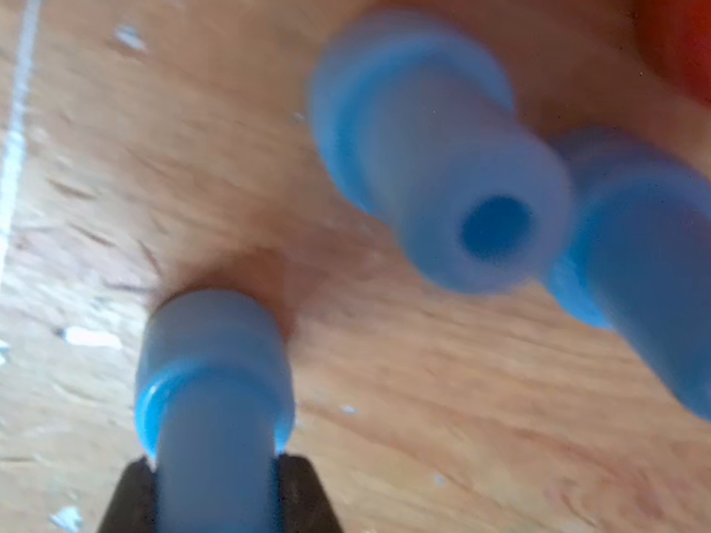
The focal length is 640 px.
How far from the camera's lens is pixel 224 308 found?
107 millimetres

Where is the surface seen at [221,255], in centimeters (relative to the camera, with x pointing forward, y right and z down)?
(10.8, -2.3, -0.2)

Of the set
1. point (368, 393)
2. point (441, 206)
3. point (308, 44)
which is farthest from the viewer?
point (368, 393)

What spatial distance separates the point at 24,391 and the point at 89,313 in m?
0.021

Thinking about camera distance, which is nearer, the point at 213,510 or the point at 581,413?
the point at 213,510

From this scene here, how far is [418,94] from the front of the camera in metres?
0.075

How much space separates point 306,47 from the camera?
9.2 cm

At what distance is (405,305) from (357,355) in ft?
0.042

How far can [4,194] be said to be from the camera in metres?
0.094

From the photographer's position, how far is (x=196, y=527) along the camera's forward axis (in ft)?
0.276

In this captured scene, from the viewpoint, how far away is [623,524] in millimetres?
158

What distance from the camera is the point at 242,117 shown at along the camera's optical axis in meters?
0.096

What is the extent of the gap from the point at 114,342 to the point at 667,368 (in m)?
0.083

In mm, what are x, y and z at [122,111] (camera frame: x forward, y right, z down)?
(92, -36, -22)

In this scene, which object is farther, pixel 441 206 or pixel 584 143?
pixel 584 143

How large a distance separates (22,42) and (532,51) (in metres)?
0.077

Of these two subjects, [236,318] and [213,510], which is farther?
[236,318]

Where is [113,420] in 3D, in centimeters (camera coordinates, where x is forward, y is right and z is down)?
(12.2, -4.7, 2.7)

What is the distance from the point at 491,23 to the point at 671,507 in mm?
107

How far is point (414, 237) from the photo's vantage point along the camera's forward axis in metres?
0.071

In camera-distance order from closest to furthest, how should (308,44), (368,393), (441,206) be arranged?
(441,206), (308,44), (368,393)

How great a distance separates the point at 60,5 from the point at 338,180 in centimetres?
4.6

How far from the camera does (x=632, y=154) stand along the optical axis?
10.0cm
